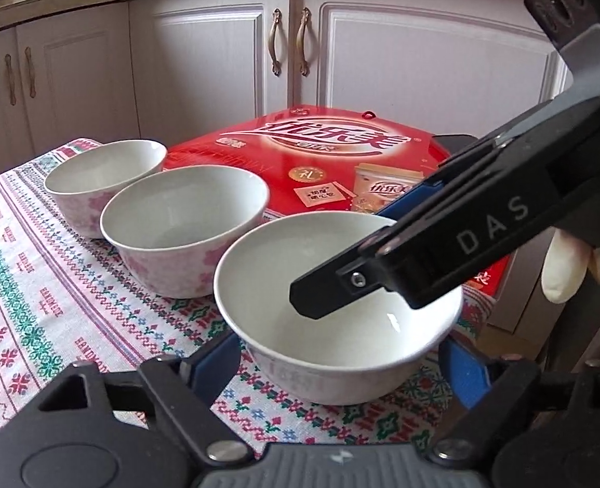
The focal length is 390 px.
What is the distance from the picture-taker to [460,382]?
11.7 centimetres

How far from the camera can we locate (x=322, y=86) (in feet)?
2.42

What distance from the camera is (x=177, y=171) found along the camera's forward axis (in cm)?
27.3

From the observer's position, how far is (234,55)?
2.643ft

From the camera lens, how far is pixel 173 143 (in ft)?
3.62

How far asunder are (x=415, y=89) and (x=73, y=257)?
1.943ft

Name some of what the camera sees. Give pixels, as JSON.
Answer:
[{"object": "bench", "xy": [7, 271]}]

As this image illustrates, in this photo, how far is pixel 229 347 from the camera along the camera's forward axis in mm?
135

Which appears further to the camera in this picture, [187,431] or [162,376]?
[162,376]

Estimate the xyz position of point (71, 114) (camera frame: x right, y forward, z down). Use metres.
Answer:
(-0.679, 0.950, -0.373)

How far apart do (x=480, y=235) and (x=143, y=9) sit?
117.7 centimetres

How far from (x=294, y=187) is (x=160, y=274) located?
21.1cm

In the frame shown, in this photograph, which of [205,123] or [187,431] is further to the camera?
[205,123]

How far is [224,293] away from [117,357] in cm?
8.8

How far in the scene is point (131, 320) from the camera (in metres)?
0.22

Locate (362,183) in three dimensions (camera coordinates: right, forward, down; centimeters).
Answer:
(6.4, 39.8, -6.3)

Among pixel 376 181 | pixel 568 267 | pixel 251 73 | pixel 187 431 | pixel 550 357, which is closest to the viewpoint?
pixel 187 431

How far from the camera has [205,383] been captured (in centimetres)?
11.4
